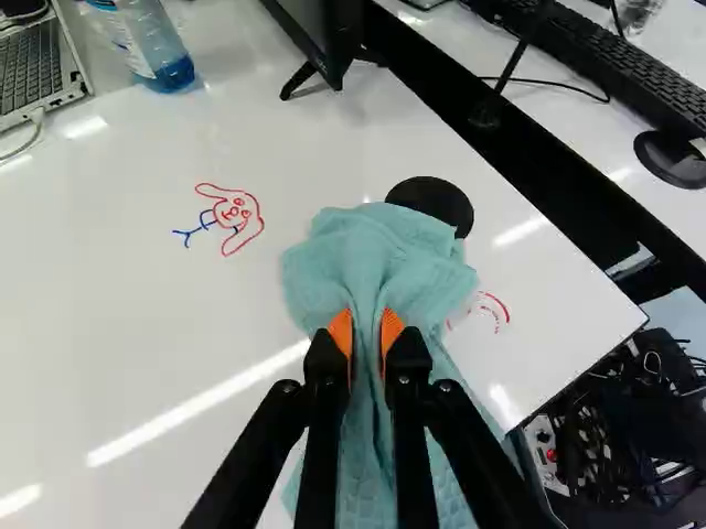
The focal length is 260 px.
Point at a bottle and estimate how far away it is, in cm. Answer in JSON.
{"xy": [154, 43], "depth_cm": 30.0}
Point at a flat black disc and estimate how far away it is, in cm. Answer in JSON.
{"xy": [436, 200], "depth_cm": 26.9}
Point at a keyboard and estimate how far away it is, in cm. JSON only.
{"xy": [595, 65], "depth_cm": 32.5}
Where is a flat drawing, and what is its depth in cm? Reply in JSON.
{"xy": [235, 211], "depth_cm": 26.7}
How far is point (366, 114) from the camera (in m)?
0.33
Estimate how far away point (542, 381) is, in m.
0.20
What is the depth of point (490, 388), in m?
0.20
